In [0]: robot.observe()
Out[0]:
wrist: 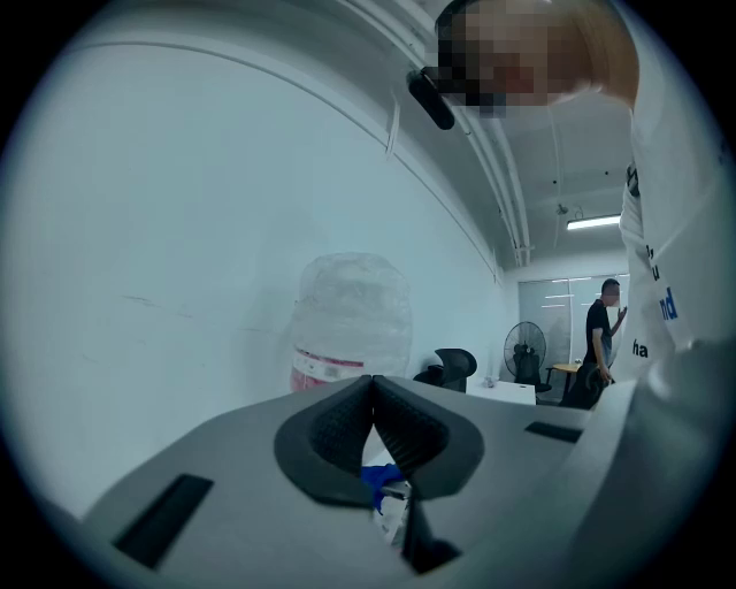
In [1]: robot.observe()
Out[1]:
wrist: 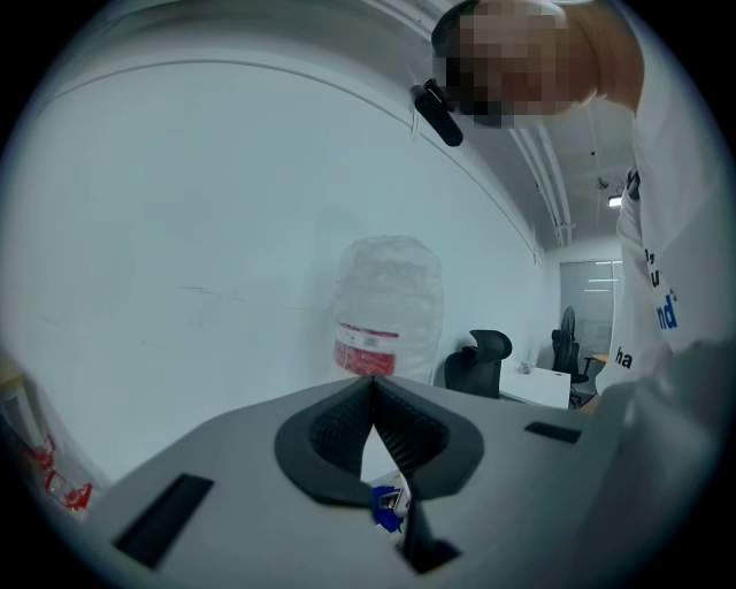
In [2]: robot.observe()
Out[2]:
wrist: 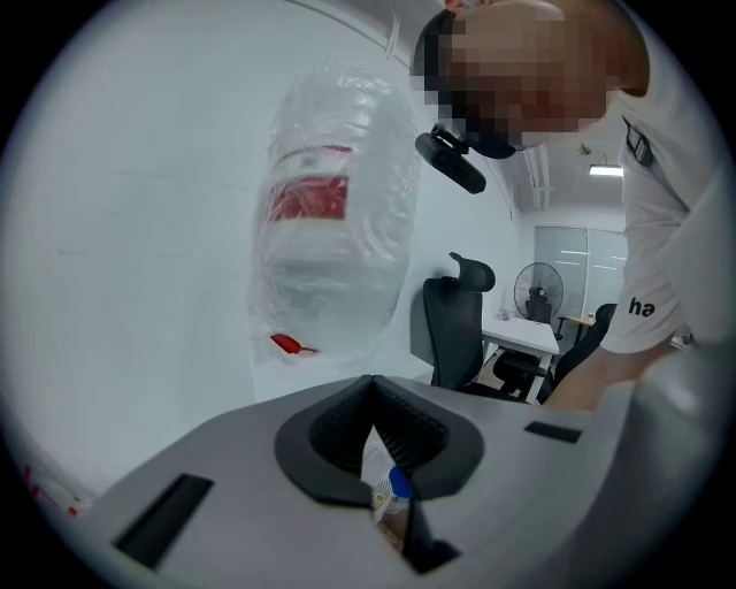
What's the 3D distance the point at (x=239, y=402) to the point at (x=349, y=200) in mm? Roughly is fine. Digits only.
491
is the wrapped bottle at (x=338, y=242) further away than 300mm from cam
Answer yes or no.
no
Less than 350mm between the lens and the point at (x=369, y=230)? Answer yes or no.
yes
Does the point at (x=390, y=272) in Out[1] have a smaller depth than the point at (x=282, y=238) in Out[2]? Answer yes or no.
no
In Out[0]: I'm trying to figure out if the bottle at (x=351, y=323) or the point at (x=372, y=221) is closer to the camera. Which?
bottle at (x=351, y=323)
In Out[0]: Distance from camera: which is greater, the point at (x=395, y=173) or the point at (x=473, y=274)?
point at (x=473, y=274)
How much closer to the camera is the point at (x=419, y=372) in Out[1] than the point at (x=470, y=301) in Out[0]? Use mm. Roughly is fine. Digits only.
1087
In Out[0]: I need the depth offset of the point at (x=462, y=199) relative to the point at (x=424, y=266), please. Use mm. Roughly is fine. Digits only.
688
